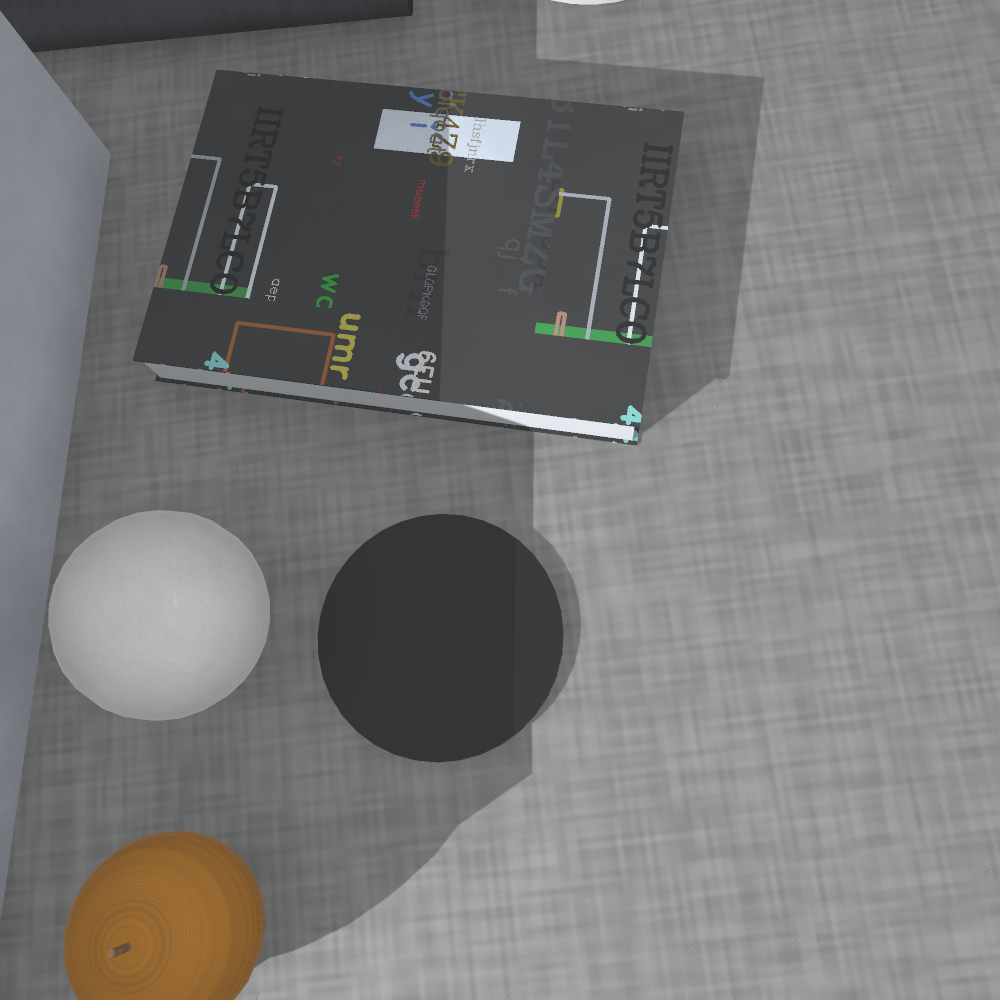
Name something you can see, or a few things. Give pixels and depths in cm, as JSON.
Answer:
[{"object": "ball", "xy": [159, 615], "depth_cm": 29.8}]

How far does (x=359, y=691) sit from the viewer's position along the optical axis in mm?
353

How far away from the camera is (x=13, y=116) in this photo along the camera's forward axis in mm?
356

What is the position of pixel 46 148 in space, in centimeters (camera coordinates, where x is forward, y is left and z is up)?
(37.8, 18.1, 14.0)

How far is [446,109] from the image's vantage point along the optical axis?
39.6 centimetres

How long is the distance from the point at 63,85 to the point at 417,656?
318 millimetres

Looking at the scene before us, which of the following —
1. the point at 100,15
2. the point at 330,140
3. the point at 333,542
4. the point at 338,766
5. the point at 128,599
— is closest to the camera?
the point at 128,599

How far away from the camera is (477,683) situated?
0.350 meters

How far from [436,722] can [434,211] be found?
0.201m

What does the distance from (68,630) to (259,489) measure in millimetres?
100

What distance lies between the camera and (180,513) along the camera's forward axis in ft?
1.076

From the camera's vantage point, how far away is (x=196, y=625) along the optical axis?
11.94 inches

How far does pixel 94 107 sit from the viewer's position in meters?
0.438

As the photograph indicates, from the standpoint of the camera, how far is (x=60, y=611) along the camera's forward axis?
0.305 meters

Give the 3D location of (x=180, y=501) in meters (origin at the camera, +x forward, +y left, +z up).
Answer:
(0.383, 0.129, -0.001)

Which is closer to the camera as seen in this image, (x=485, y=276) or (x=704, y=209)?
(x=485, y=276)

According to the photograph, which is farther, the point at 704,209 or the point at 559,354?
the point at 704,209

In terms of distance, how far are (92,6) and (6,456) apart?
21.6 cm
